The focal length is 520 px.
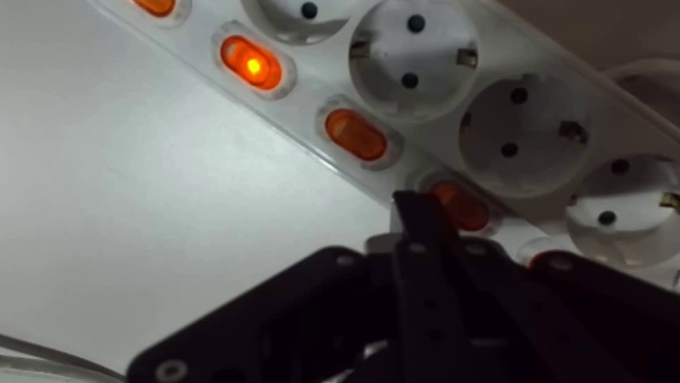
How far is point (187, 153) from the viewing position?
0.23 m

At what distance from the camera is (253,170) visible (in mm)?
227

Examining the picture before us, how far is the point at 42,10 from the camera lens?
208 mm

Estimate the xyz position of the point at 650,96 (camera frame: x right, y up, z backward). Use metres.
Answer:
(0.116, 0.035, -0.195)

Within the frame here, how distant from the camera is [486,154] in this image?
17.4cm

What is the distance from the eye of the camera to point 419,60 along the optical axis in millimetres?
167

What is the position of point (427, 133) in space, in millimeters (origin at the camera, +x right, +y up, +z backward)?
(28, 19, -167)

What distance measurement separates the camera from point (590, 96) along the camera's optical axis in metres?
0.16

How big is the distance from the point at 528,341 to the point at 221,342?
54mm

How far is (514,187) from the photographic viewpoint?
0.562 ft

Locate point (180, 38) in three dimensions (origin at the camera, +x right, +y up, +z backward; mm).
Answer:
(-53, 51, -168)

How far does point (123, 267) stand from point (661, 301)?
0.22 meters

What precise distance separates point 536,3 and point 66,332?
272 millimetres

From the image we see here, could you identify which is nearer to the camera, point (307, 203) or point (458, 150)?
point (458, 150)

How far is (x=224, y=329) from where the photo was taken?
0.10 meters

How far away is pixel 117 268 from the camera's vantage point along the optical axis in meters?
0.25

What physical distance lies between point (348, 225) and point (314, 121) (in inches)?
2.85

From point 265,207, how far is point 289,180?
18 mm

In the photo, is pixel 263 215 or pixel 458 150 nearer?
pixel 458 150

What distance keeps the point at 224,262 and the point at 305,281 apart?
142mm

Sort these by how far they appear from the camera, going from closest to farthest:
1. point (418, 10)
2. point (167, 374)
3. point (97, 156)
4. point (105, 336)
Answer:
1. point (167, 374)
2. point (418, 10)
3. point (97, 156)
4. point (105, 336)

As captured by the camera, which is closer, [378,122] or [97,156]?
[378,122]

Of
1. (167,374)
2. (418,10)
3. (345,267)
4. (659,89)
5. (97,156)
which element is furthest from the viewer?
(97,156)
